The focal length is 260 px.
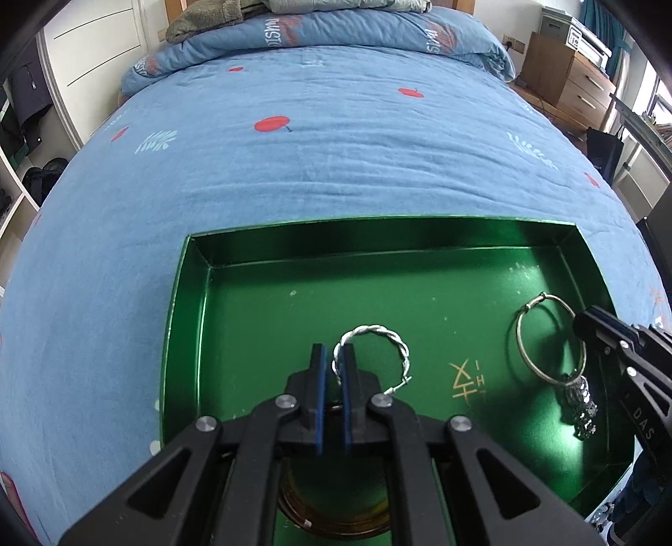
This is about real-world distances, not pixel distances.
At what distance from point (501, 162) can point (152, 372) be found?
0.391m

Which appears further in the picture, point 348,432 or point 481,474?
point 348,432

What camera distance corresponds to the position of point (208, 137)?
250 mm

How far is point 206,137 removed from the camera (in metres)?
0.250

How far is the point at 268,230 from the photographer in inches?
5.36

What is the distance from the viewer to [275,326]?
14.0cm

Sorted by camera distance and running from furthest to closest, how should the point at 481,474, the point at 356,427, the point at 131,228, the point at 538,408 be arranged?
1. the point at 131,228
2. the point at 538,408
3. the point at 356,427
4. the point at 481,474

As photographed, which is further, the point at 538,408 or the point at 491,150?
the point at 491,150

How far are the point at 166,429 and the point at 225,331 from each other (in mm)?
67

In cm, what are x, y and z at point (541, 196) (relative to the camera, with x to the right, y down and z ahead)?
(24.1, -10.0, 21.4)

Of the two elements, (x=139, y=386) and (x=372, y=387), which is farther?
(x=139, y=386)

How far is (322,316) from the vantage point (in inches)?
5.60

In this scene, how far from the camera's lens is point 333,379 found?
122 mm

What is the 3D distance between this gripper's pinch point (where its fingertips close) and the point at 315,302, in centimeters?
3.0

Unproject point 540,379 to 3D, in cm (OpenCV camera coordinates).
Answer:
(13.5, 6.3, 11.8)

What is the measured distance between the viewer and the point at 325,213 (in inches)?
7.13

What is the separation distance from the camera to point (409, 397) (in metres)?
0.120

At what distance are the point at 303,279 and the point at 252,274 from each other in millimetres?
32

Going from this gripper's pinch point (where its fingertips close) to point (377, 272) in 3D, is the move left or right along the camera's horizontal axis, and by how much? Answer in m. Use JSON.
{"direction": "right", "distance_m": 0.027}

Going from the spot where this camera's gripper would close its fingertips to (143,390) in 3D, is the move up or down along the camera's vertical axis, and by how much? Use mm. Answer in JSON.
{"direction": "down", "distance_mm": 32}

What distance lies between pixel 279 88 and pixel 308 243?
35.8 centimetres

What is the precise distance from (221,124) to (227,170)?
0.123 meters

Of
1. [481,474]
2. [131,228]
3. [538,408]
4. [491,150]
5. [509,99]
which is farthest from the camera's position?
[509,99]

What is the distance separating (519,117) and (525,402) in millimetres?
564

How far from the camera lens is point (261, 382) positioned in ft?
0.409

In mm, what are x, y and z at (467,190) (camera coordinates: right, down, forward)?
(125, -86, 205)

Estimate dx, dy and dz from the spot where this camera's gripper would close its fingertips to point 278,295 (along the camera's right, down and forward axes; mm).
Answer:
(-31, -28, 17)
